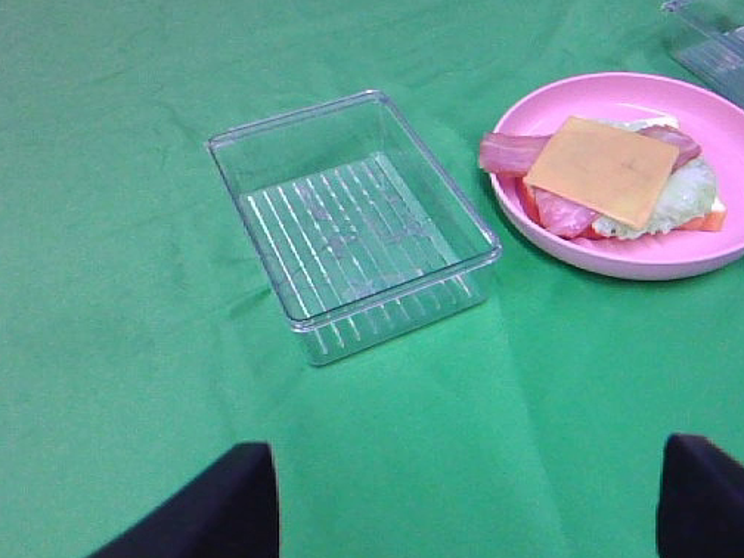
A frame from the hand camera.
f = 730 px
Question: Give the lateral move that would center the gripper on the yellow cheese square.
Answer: Estimate: 0.104m right.

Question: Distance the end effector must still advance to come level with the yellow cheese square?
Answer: Roughly 0.388m.

